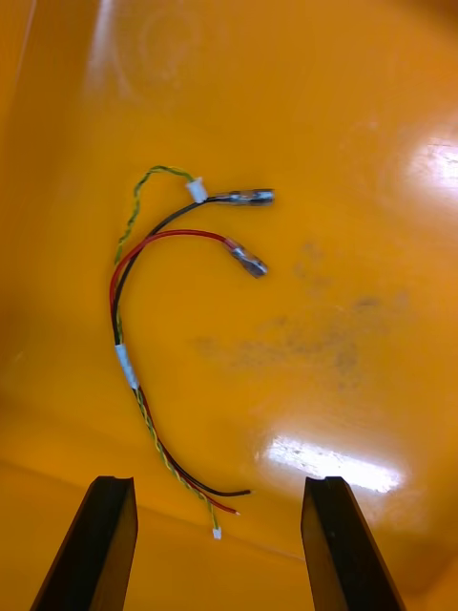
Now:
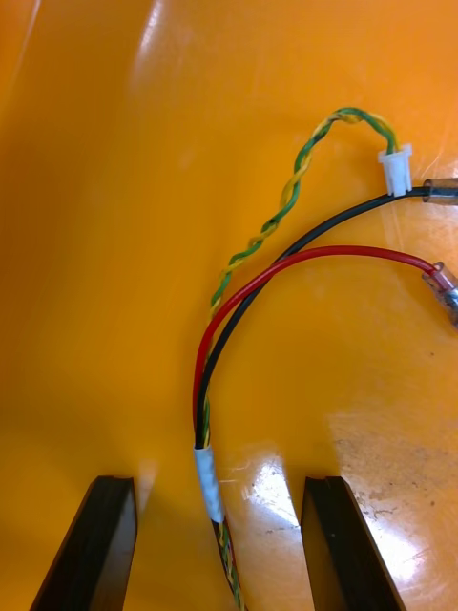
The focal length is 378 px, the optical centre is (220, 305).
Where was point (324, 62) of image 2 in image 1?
[154, 136]
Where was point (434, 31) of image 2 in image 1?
[206, 119]
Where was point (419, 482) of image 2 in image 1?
[247, 360]
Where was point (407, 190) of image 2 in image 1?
[204, 199]
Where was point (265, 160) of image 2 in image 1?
[131, 187]
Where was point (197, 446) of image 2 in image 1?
[116, 343]
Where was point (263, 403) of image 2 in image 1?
[151, 318]
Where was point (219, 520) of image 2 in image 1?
[135, 387]
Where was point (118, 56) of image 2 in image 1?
[49, 139]
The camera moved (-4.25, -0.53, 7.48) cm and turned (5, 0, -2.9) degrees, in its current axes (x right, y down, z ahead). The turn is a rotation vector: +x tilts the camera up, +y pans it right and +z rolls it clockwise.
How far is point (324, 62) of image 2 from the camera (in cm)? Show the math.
Match in image 1: (154, 136)
Lens distortion: small
Corrected for the turn = (154, 136) rotated by (-5, 0, 2.9) degrees = (164, 171)
Shift in x = 164 - 324 = -160 px
Pixels from centre = 164 - 220 = -56 px
Depth = (focal length · move right - pixels from centre · move ahead) / shift = (378 · (-4.25) - (-56) · 7.48) / (-160) = (-1606.5 - (-418.88)) / (-160) = -1187.62 / (-160) = 7.4 cm
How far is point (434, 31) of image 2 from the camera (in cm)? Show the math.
Match in image 1: (206, 119)
Lens distortion: small
Corrected for the turn = (206, 119) rotated by (-5, 0, 2.9) degrees = (215, 158)
Shift in x = 215 - 434 = -219 px
Pixels from centre = 215 - 220 = -5 px
Depth = (focal length · move right - pixels from centre · move ahead) / shift = (378 · (-4.25) - (-5) · 7.48) / (-219) = (-1606.5 - (-37.4)) / (-219) = -1569.1 / (-219) = 7.2 cm
